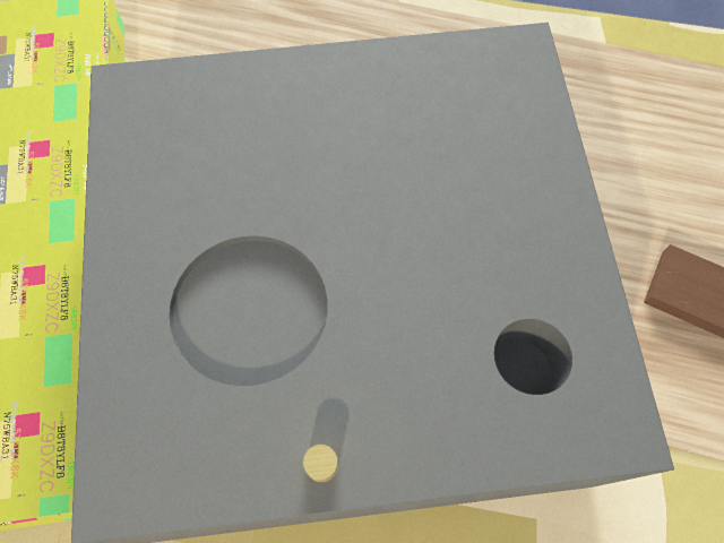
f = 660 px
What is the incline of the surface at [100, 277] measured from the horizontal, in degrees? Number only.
0
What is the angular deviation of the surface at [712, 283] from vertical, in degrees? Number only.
90
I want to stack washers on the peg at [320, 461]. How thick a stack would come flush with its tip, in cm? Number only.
1
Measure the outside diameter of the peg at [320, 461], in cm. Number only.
1
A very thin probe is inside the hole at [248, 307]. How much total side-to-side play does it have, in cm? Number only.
5
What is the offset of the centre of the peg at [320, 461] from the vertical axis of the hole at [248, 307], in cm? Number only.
6
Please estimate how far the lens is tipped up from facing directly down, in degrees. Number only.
22
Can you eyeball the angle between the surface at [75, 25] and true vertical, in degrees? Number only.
90
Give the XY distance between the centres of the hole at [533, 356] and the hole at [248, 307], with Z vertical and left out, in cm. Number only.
9
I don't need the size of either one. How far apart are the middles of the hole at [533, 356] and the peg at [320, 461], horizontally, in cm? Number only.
7
